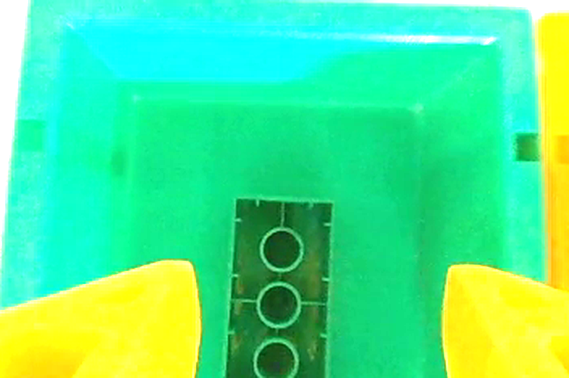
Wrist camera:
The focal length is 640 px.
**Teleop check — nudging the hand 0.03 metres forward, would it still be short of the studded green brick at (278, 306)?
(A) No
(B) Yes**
(B)

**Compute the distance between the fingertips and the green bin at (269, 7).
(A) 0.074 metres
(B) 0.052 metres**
(A)

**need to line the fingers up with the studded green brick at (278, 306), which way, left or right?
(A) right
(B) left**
(B)

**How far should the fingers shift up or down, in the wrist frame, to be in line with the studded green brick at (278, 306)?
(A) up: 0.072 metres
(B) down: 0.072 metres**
(B)

